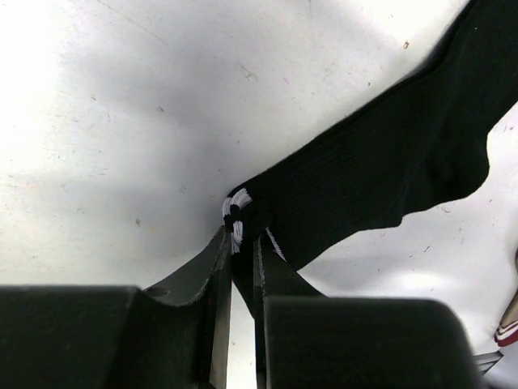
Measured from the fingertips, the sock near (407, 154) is 9.9 centimetres away.
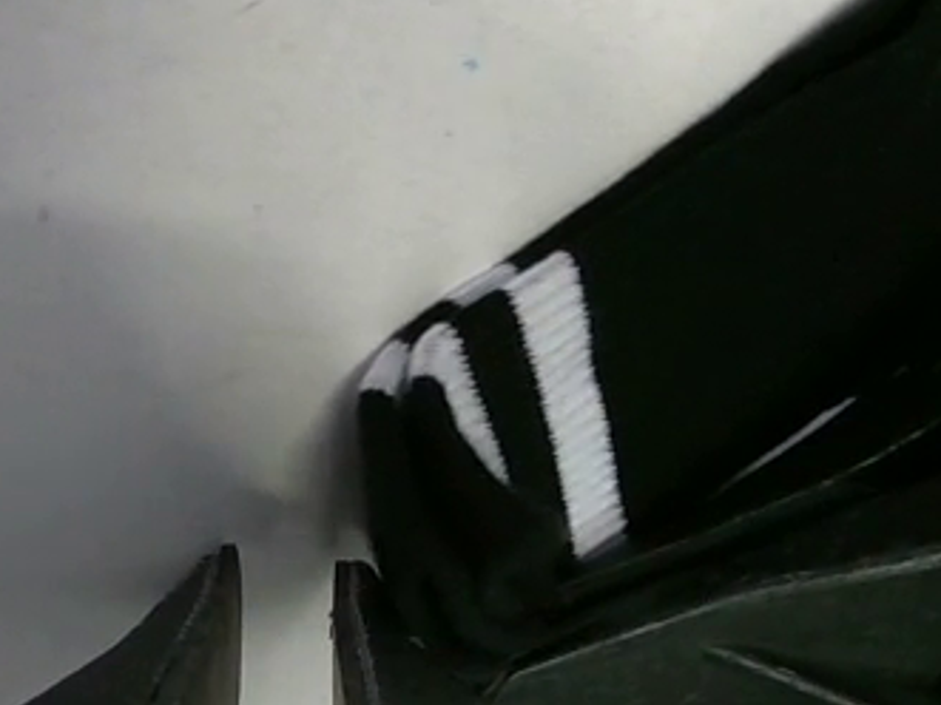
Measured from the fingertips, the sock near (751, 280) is 8.8 centimetres away.
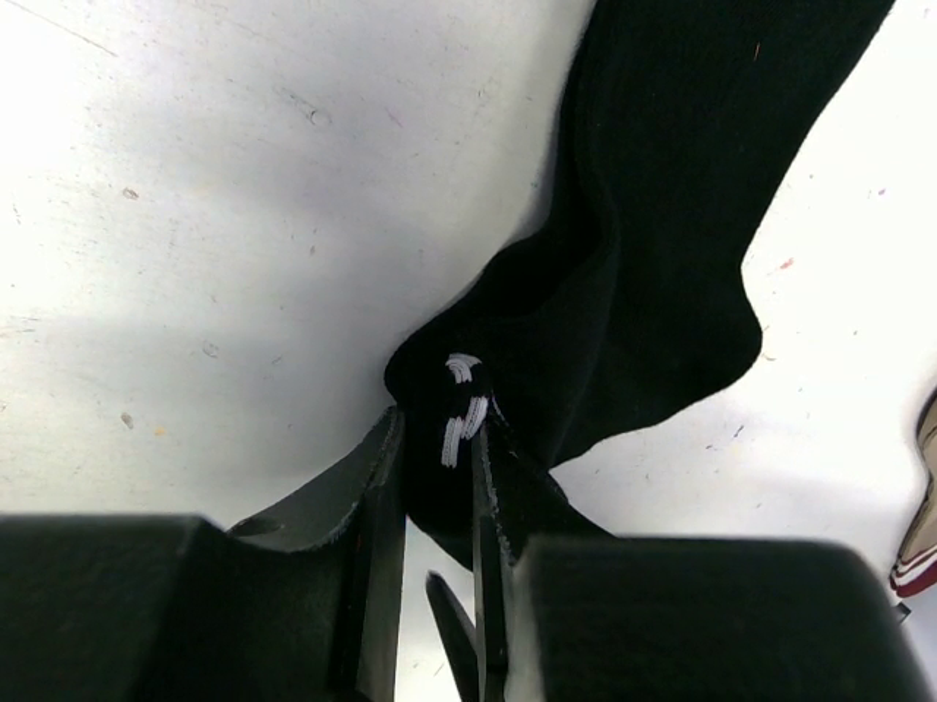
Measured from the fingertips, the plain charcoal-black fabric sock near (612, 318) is 5.8 centimetres away.
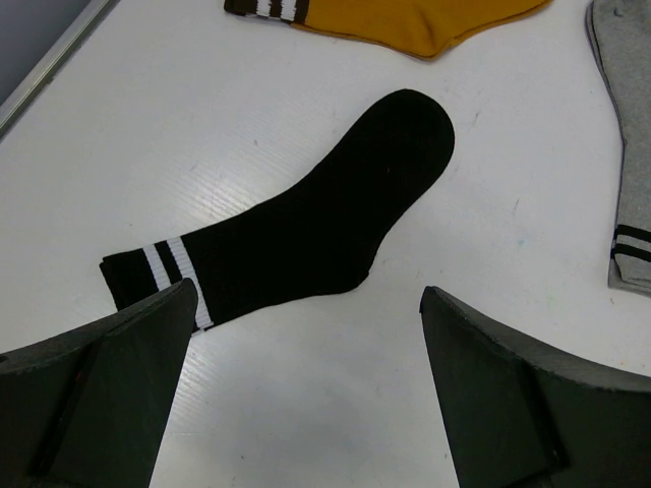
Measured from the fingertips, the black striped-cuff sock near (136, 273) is 18.6 centimetres away.
